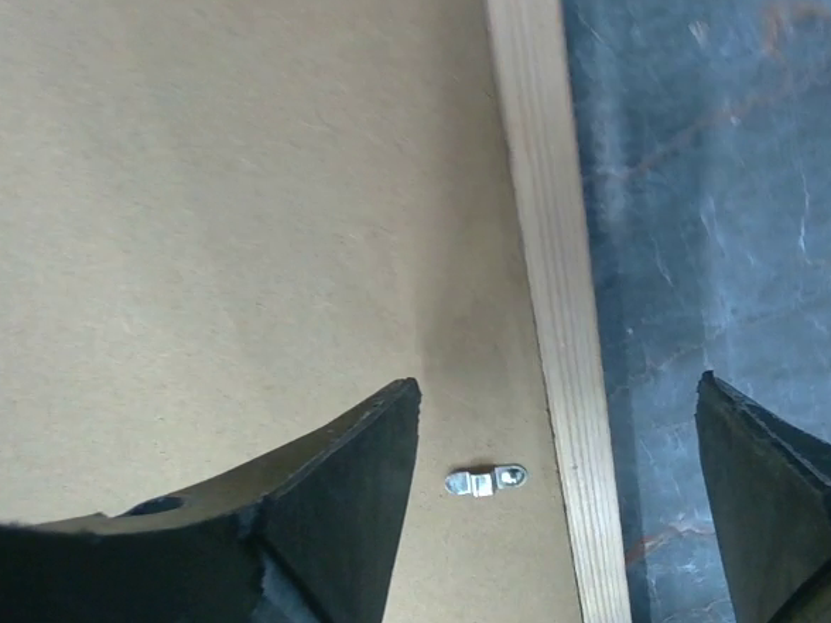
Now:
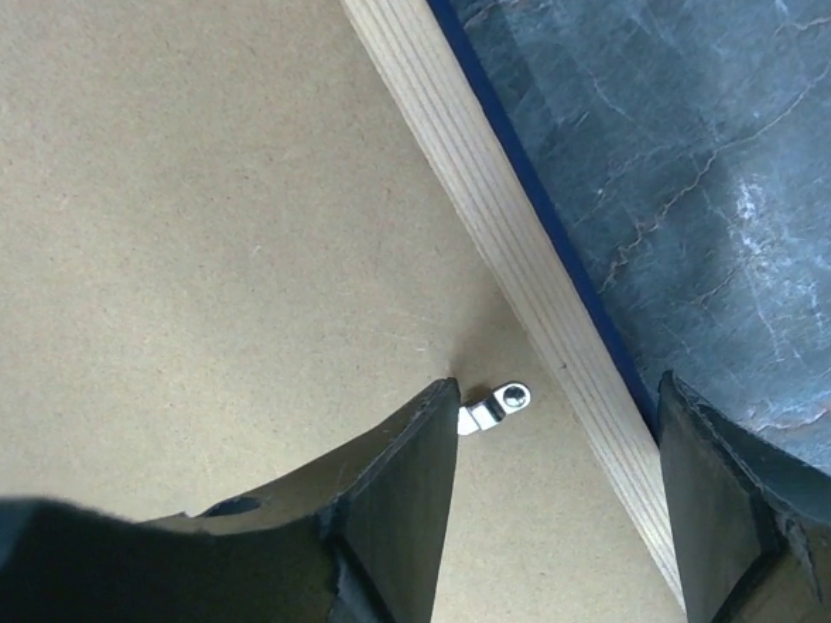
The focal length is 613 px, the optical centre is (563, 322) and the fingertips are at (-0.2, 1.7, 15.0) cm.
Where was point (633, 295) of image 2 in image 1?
[626, 414]
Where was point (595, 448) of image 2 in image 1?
[570, 528]
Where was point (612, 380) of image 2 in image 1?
[606, 475]
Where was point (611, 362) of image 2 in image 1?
[611, 460]
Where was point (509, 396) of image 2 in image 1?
[506, 475]
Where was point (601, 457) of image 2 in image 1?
[574, 536]
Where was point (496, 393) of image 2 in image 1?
[496, 470]
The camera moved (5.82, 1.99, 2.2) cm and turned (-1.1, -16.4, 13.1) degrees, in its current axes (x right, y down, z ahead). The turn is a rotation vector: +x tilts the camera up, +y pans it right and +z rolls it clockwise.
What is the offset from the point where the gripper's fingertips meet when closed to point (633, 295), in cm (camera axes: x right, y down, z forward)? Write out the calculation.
In image 1: (626, 414)
Lens distortion: small
Without the rotation = (626, 414) rotated by (1.1, 16.4, -13.1) degrees = (832, 370)
Parallax in x = 832 - 633 = 199 px
Pixels from centre = 832 - 563 = 269 px
Depth = (focal length * move right - pixels from centre * move ahead) / parallax = (613 * 5.82 - 269 * 2.2) / 199 = (3567.66 - 591.8) / 199 = 2975.86 / 199 = 15.0 cm
Right of the camera = (x - centre x) * depth / focal length = (633 - 563) * 15.0 / 613 = 1.7 cm
Down from the camera = (y - centre y) * depth / focal length = (295 - 322) * 15.0 / 613 = -0.7 cm
From the fingertips = (right, down, depth) - fingertips = (1.7, -0.7, 15.0) - (-0.2, 1.7, 15.0) = (1.9, -2.4, 0.0) cm
Is that point where the fingertips would close? no
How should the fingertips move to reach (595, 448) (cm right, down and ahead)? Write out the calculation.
In image 1: (570, 528)
Lens distortion: small
Without the rotation = (570, 528) rotated by (1.1, 16.4, -13.1) degrees = (798, 498)
Parallax in x = 798 - 595 = 203 px
Pixels from centre = 798 - 563 = 235 px
Depth = (focal length * move right - pixels from centre * move ahead) / parallax = (613 * 5.82 - 235 * 2.2) / 203 = (3567.66 - 517) / 203 = 3050.66 / 203 = 15.0 cm
Right of the camera = (x - centre x) * depth / focal length = (595 - 563) * 15.0 / 613 = 0.8 cm
Down from the camera = (y - centre y) * depth / focal length = (448 - 322) * 15.0 / 613 = 3.1 cm
From the fingertips = (right, down, depth) - fingertips = (0.8, 3.1, 15.0) - (-0.2, 1.7, 15.0) = (1.0, 1.4, 0.0) cm
Is that point where the fingertips would close? yes
